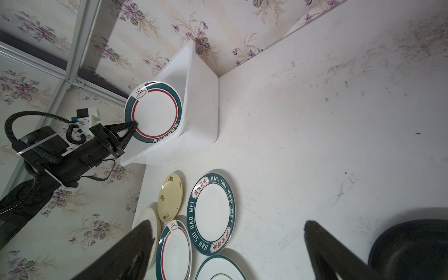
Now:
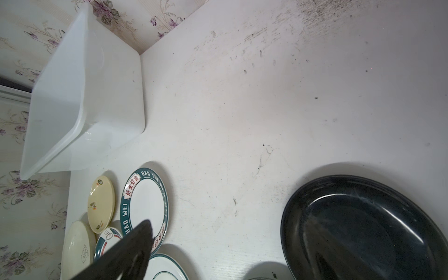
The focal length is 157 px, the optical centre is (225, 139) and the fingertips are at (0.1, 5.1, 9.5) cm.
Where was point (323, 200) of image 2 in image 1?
[427, 246]
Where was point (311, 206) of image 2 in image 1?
[410, 250]
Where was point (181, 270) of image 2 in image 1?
[244, 277]
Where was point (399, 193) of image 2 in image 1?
out of view
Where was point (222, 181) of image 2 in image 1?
[294, 200]
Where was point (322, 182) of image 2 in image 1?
[427, 225]
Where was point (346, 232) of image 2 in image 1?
out of view
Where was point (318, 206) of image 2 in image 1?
[419, 253]
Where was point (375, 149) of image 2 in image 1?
out of view
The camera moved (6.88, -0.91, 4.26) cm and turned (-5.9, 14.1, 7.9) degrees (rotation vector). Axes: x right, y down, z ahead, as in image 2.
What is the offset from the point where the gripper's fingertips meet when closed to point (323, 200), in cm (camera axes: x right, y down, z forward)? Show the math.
In image 1: (427, 246)
Lens distortion: small
With the camera's turn undone = (427, 246) rotated by (5.9, -14.1, -7.9) degrees = (350, 185)
Parallax in x = 350 - 323 = 27 px
Pixels from centre = 350 - 225 = 125 px
Depth = (focal length * move right - pixels from centre * move ahead) / parallax = (157 * 6.88 - 125 * 4.26) / 27 = (1080.16 - 532.5) / 27 = 547.66 / 27 = 20.3 cm
Right of the camera ≈ 12.7 cm
Down from the camera ≈ 7.4 cm
From the fingertips = (right, down, depth) - fingertips = (12.7, 7.4, 20.3) - (0.1, 5.1, 9.5) = (12.6, 2.3, 10.8) cm
Between the fingers? no
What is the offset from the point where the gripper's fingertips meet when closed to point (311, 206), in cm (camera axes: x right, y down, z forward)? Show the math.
In image 1: (410, 250)
Lens distortion: small
With the camera's turn undone = (410, 250) rotated by (5.9, -14.1, -7.9) degrees = (340, 191)
Parallax in x = 340 - 311 = 29 px
Pixels from centre = 340 - 225 = 115 px
Depth = (focal length * move right - pixels from centre * move ahead) / parallax = (157 * 6.88 - 115 * 4.26) / 29 = (1080.16 - 489.9) / 29 = 590.26 / 29 = 20.4 cm
Right of the camera ≈ 11.3 cm
Down from the camera ≈ 8.1 cm
From the fingertips = (right, down, depth) - fingertips = (11.3, 8.1, 20.4) - (0.1, 5.1, 9.5) = (11.2, 3.0, 10.9) cm
Between the fingers? no
